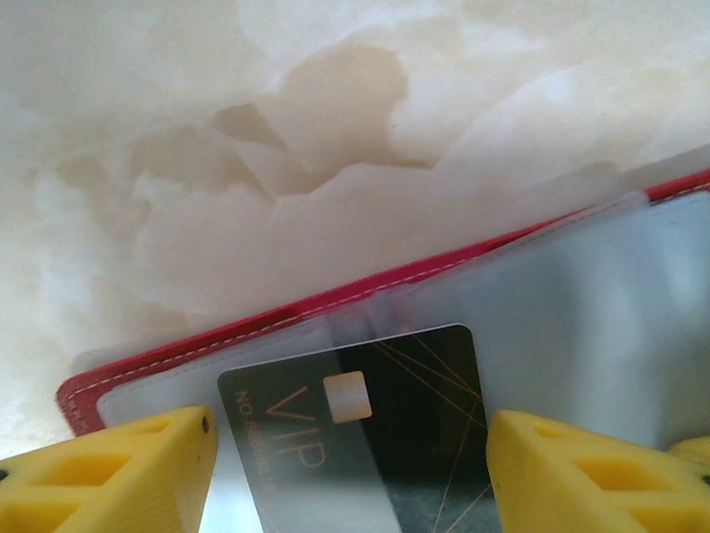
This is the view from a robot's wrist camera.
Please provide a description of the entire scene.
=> A dark card printed with "VIP" and bearing a chip-like square lies at least partly within a red-edged item that has translucent plastic and pale stitching. Two yellow gripper fingers appear at the lower left and lower right, on either side of the card. The background is a cream and beige surface with a marbled pattern.
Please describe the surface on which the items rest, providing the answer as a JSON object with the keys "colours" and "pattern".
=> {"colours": ["cream", "beige", "white"], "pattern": "marbled"}
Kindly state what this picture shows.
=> The picture shows two yellow gripper fingers on either side of a dark VIP card, which lies with a red-edged, translucent plastic holder on a marbled surface.
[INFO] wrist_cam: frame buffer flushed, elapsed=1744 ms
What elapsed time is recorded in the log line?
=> 1744 ms
The distance from the gripper fingertips to the credit card @ [367, 428] is what? Give it in metres.
=> 0.004 m
